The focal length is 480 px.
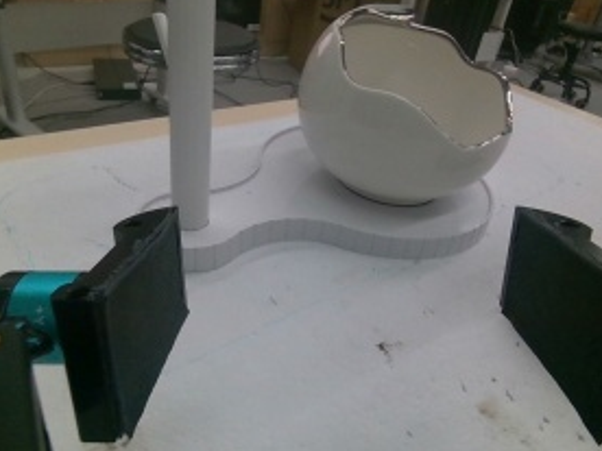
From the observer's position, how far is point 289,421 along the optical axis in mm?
184

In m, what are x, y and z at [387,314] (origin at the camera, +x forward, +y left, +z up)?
(0.242, -0.044, -0.046)

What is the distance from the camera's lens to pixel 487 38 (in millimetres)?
2391

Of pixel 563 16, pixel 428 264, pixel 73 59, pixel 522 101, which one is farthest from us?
pixel 563 16

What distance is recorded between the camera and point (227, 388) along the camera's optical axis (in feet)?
0.63

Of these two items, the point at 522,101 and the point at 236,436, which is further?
the point at 522,101

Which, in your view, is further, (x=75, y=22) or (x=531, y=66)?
(x=531, y=66)

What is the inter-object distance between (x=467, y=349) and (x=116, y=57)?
2.50 meters

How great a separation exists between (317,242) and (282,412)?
4.72 inches

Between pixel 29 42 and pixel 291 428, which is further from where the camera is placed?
pixel 29 42

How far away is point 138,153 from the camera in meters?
0.35

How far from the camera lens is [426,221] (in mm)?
300

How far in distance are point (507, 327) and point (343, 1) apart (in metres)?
2.61

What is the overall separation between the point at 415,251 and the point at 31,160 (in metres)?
0.26

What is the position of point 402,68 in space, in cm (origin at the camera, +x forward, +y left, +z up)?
(33.4, -7.1, 11.0)

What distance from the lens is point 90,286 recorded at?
73mm

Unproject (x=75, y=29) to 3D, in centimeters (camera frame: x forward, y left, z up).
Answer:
(216.0, 102.6, 89.2)

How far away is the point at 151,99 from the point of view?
2.09m

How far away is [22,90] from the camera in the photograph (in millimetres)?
1957

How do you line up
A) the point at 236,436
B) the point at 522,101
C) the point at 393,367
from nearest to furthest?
1. the point at 236,436
2. the point at 393,367
3. the point at 522,101

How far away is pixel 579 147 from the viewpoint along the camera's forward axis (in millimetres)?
498

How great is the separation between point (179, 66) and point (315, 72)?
0.301ft

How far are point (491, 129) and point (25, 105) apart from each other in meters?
1.99
